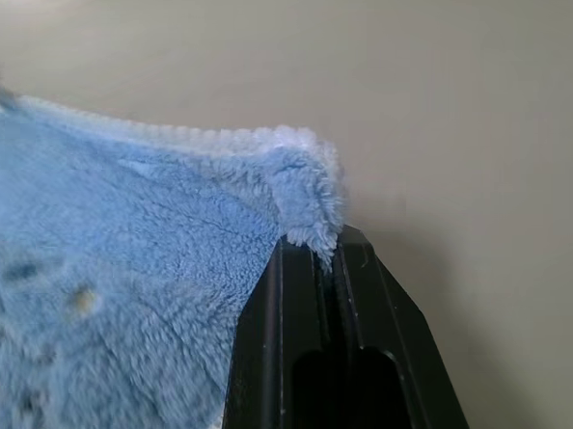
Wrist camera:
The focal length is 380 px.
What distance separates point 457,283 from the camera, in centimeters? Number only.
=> 10.3
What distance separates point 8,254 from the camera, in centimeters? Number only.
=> 11.0
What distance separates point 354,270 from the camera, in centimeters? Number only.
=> 7.2
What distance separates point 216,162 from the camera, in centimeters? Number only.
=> 10.3
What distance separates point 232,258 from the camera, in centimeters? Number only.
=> 9.8
